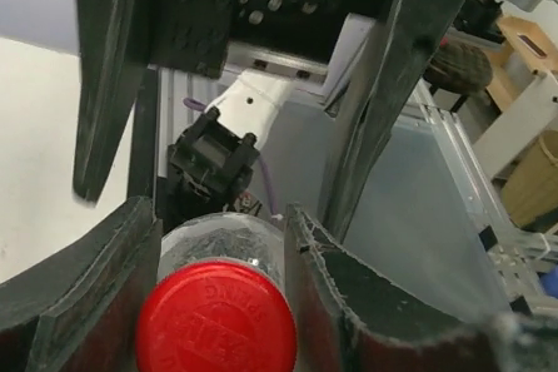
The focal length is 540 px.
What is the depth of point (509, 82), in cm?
257.7
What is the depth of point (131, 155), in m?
0.69
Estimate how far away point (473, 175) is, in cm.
93.1
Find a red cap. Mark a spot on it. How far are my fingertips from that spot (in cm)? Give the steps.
Where the fingertips would meet: at (218, 211), depth ≈ 14.9 cm
Red cap: at (215, 327), depth ≈ 10.2 cm
Ahead = object depth − fingertip depth = 10.2 − 14.9 = -4.7 cm
Right of the fingertips ≈ 0.1 cm
Down from the fingertips ≈ 1.6 cm
Straight-line distance = √(ahead² + right² + down²) = √((-4.7)² + 0.1² + 1.6²) = 5.0 cm
